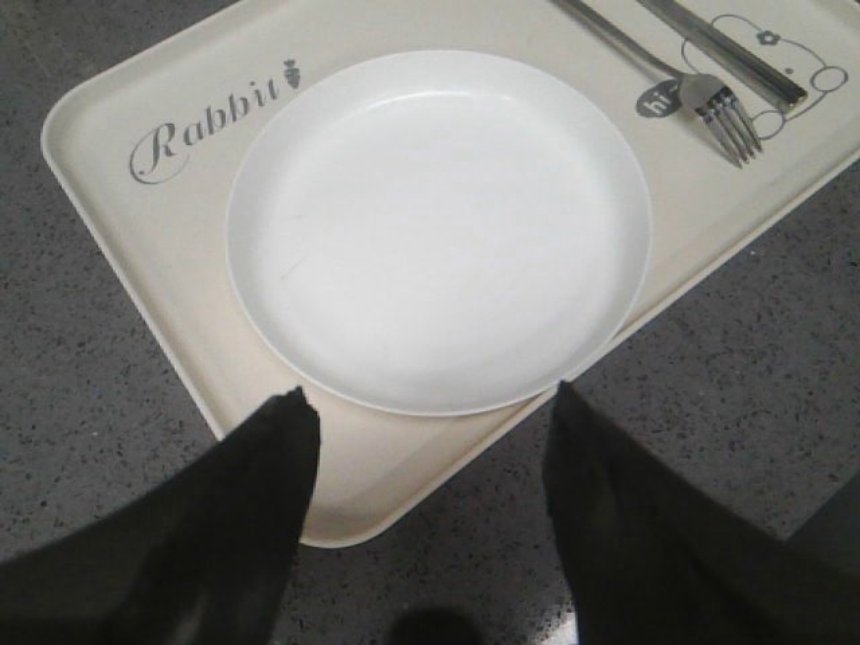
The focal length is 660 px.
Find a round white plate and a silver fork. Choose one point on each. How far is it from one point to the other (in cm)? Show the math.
Round white plate: at (440, 215), depth ≈ 30.6 cm
Silver fork: at (703, 93), depth ≈ 32.1 cm
Difference across the image ≈ 14.1 cm
Depth difference = 32.1 − 30.6 = 1.5 cm
Total distance = √(difference across the image² + depth difference²) = √(14.1² + 1.5²) = 14.2 cm
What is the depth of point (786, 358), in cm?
27.1
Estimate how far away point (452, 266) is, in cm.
29.4
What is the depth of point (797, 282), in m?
0.286
